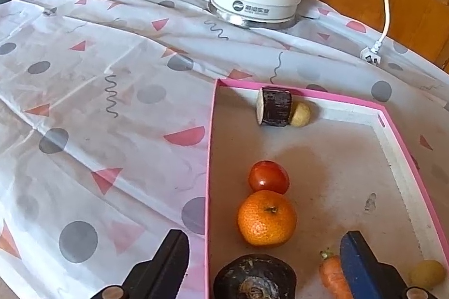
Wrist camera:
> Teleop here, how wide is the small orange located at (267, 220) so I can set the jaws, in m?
The small orange located at (267, 220) is approximately 0.038 m in width.
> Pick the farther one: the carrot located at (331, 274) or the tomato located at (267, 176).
When the carrot located at (331, 274) and the tomato located at (267, 176) are compared by camera distance, the farther is the tomato.
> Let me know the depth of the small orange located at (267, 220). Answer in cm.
The small orange located at (267, 220) is at a depth of 18.0 cm.
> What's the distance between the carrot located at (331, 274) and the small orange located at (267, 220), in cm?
Taking depth into account, the carrot located at (331, 274) and the small orange located at (267, 220) are 5.8 cm apart.
